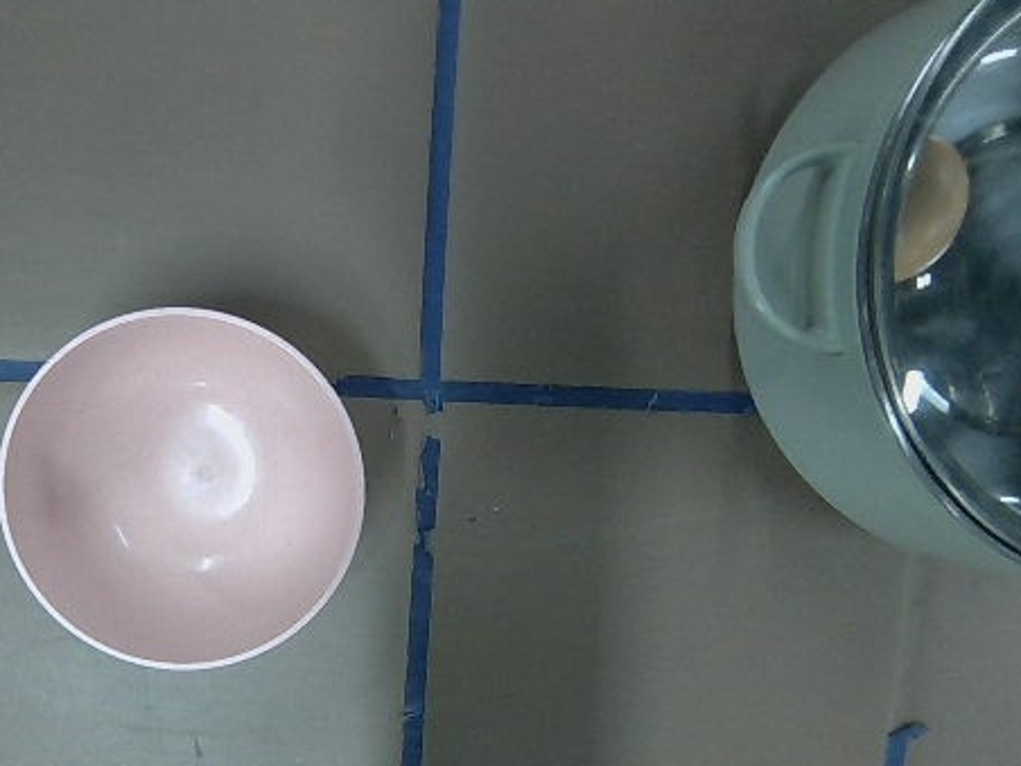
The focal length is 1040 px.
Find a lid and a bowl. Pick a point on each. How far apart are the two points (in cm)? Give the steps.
Lid: at (970, 227), depth ≈ 44.7 cm
Bowl: at (181, 475), depth ≈ 48.8 cm
Difference in the image plane ≈ 36.1 cm
Depth difference = 48.8 − 44.7 = 4.1 cm
Distance = √(difference in the image plane² + depth difference²) = √(36.1² + 4.1²) = 36.3 cm
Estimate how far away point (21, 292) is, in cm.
48.1
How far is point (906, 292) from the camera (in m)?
0.45
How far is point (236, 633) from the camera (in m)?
0.45
